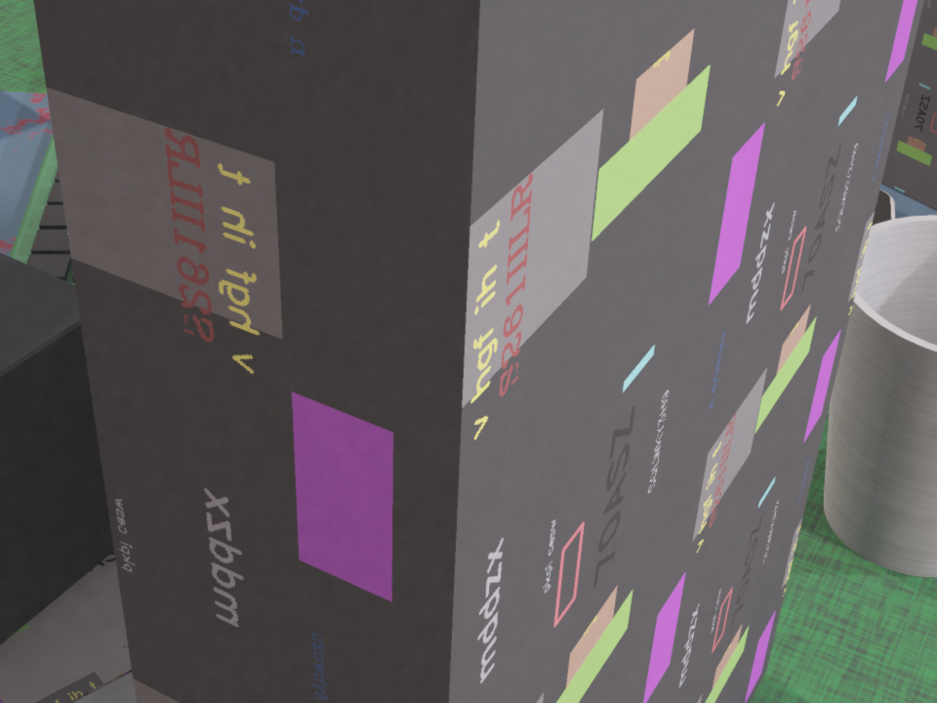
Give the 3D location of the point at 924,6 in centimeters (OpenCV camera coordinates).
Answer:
(19.7, -14.9, 62.4)

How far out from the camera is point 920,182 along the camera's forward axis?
2.159 ft

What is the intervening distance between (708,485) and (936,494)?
0.194 meters

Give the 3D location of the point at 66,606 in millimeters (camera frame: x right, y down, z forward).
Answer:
(-111, 70, 399)

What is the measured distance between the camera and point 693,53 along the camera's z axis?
0.596 feet

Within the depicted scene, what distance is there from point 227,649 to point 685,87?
97 millimetres

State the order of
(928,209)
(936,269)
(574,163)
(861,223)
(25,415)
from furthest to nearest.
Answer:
(928,209) → (936,269) → (25,415) → (861,223) → (574,163)

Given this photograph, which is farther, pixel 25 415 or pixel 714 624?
pixel 25 415

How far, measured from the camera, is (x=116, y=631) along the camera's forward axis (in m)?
0.392

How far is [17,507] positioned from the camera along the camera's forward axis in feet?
1.221

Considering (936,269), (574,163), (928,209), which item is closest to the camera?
(574,163)

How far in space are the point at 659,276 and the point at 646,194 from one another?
20 mm

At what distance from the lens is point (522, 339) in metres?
0.161

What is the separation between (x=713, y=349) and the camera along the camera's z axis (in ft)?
0.794

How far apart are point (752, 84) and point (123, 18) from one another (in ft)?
0.323

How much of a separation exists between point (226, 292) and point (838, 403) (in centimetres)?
32.7

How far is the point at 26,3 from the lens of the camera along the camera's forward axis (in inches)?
31.76

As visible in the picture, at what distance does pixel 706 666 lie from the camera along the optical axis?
1.101 ft

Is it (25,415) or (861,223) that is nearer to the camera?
(861,223)

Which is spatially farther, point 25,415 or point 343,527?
point 25,415

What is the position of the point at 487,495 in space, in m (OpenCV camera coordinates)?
(0.002, 0.017, 0.168)

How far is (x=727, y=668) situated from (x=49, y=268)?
1.055 ft

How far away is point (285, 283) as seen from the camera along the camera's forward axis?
0.156 metres
